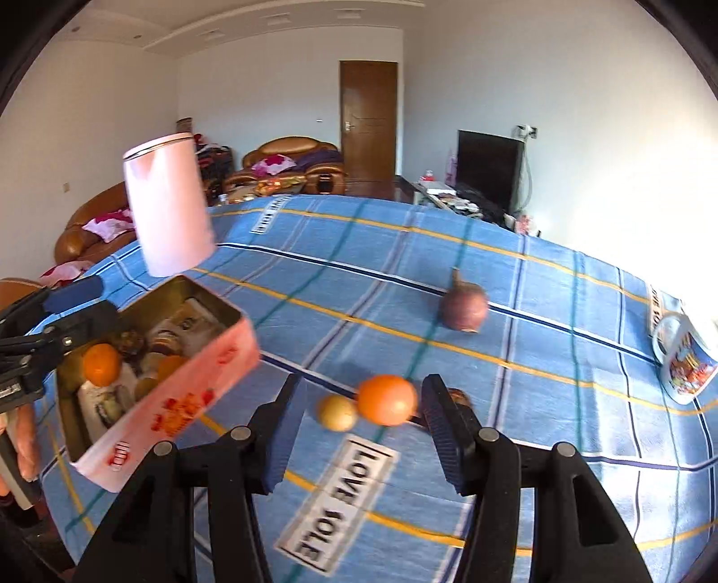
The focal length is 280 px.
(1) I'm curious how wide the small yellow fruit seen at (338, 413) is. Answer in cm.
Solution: 2.7 cm
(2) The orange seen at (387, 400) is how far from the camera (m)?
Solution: 0.169 m
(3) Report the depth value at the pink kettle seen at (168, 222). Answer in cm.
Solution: 32.2 cm
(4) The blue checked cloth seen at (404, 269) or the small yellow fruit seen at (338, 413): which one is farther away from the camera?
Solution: the blue checked cloth
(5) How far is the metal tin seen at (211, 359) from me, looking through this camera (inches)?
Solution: 7.0 in
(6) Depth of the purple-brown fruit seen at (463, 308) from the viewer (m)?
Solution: 0.239 m
